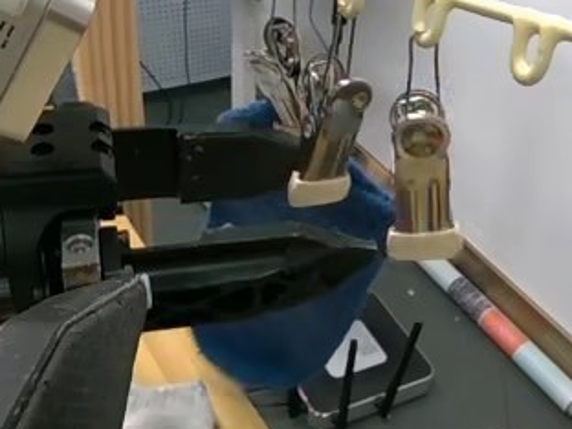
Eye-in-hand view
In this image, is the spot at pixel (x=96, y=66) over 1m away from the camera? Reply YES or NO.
NO
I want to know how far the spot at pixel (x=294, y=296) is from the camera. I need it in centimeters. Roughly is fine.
20cm.
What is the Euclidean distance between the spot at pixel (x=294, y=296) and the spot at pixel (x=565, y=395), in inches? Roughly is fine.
Estimated: 42in.
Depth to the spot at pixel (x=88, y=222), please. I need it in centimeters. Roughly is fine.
Roughly 18cm.
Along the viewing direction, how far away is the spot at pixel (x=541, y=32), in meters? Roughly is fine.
Approximately 0.16m.
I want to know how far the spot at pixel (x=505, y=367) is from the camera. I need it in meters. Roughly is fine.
Close to 1.22m.
